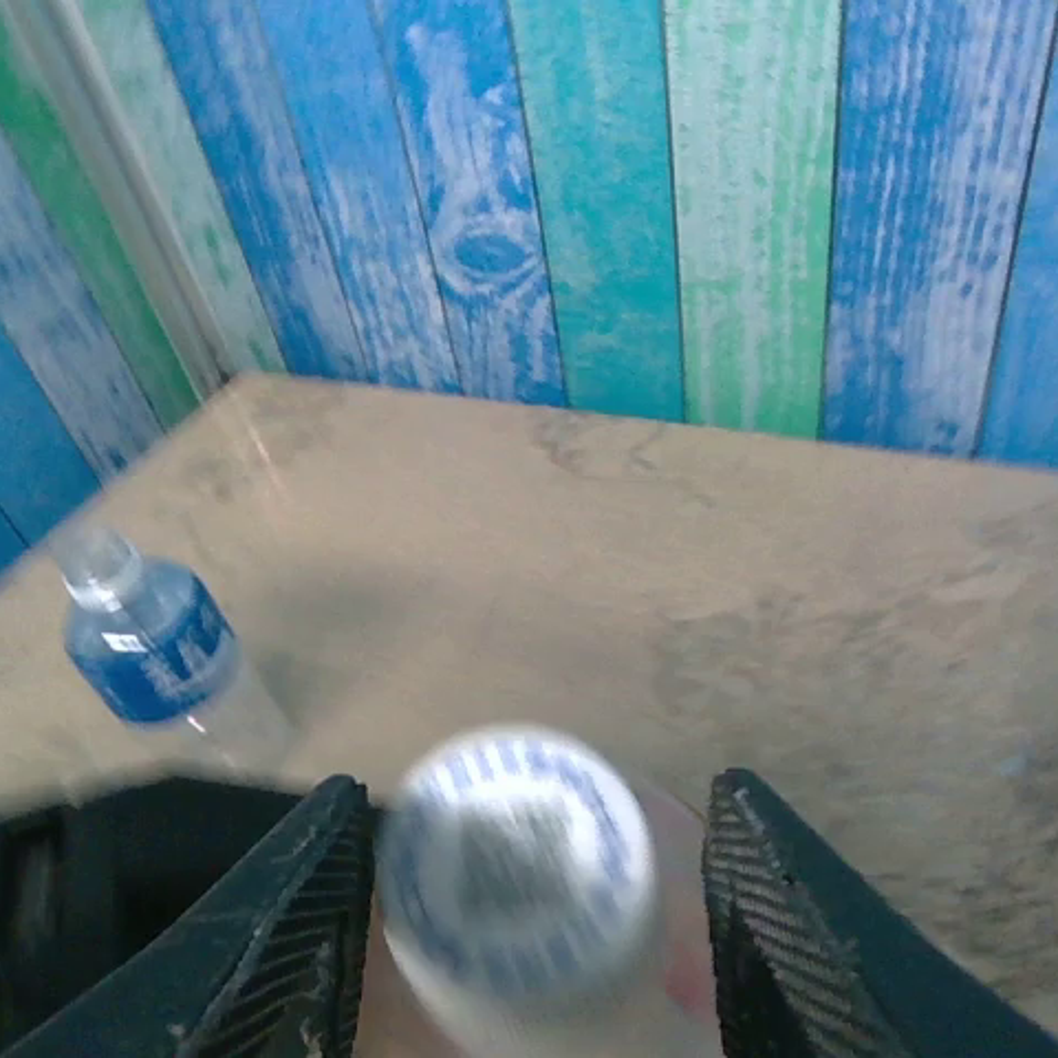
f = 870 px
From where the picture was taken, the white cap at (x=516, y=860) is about 0.086 meters away.
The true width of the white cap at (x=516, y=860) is 0.028 meters.
